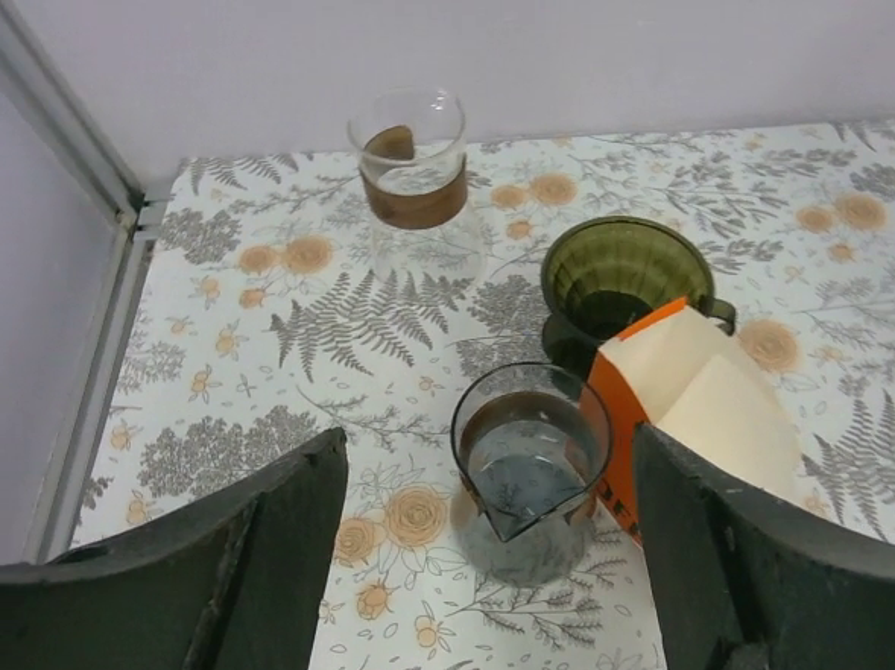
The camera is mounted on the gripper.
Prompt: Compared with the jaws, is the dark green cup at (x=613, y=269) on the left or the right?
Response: Right

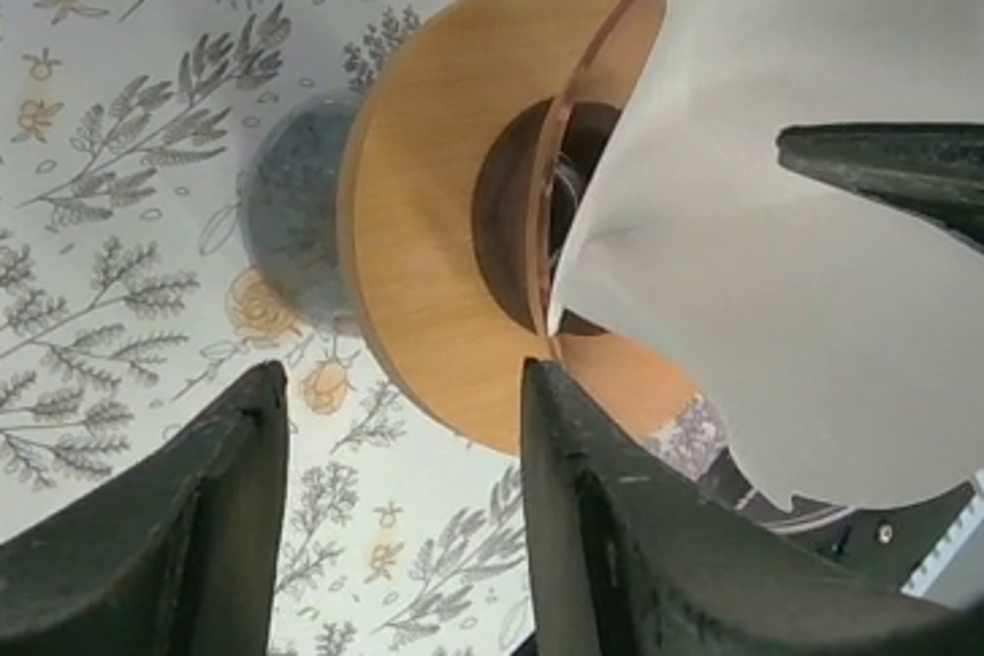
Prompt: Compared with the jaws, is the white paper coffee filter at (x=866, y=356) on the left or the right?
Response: Right

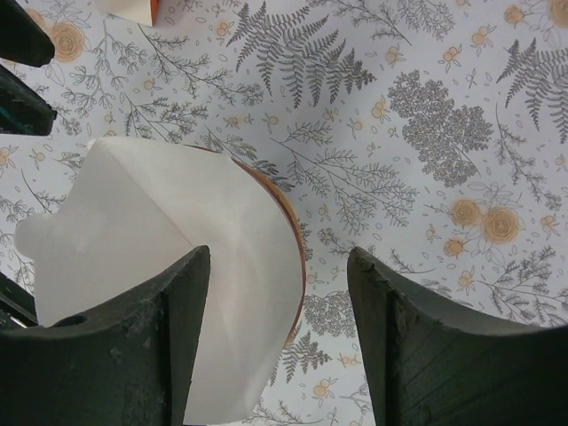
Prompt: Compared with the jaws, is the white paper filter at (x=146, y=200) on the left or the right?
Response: Left

